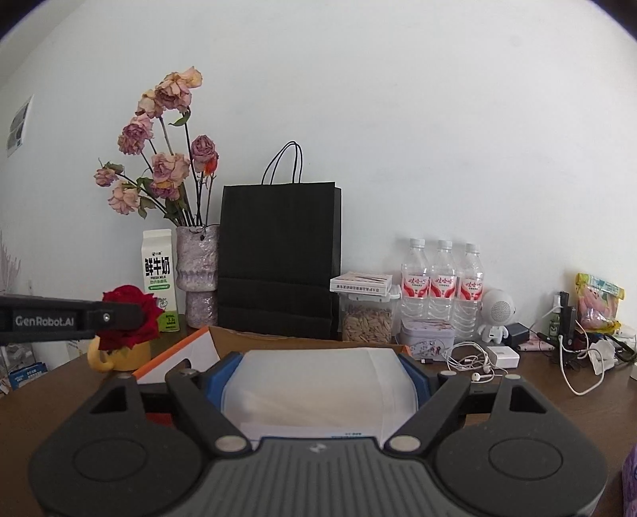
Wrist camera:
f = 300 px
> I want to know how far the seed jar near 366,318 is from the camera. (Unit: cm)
56.2
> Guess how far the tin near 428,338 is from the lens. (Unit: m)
0.528
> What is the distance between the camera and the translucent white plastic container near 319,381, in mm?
115
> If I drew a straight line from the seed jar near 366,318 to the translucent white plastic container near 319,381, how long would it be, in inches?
18.0
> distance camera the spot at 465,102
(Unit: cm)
53.9
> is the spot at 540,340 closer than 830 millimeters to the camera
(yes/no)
Yes
